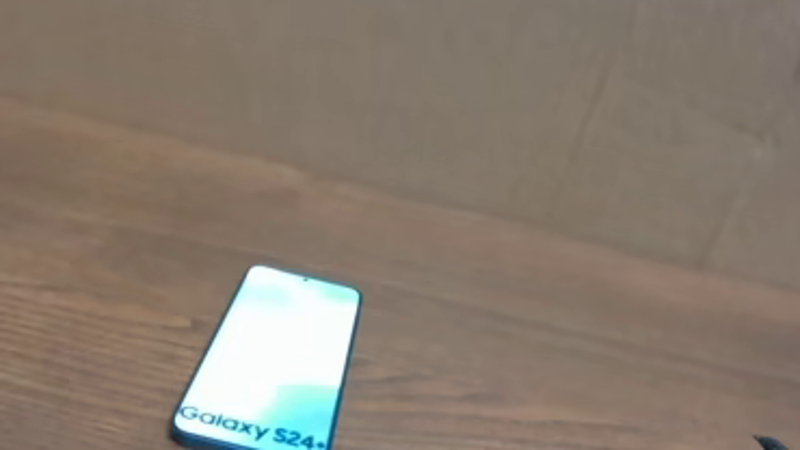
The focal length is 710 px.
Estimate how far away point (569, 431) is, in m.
0.386
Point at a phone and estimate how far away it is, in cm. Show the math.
Pixel: (262, 399)
Edge pixels: (205, 351), (342, 385)
Size in the image = √((342 - 205)² + (385 - 351)²) = 141 px
Physical size ≈ 7.2 cm
Distance from the camera = focal length · physical size / size in the image = 710 · 7.2 / 141 = 36.3 cm
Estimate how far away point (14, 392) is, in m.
0.323
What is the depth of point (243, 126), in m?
0.599
